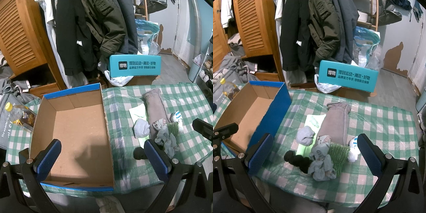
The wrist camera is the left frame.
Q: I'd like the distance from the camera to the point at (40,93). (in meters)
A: about 0.815 m
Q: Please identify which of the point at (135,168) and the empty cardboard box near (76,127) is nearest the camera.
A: the point at (135,168)
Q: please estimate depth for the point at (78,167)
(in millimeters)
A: about 270 mm
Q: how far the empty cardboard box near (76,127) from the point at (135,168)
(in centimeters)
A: about 25.2 cm
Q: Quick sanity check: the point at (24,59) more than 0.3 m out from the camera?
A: yes
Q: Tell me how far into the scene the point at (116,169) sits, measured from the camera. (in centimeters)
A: about 26.0 cm
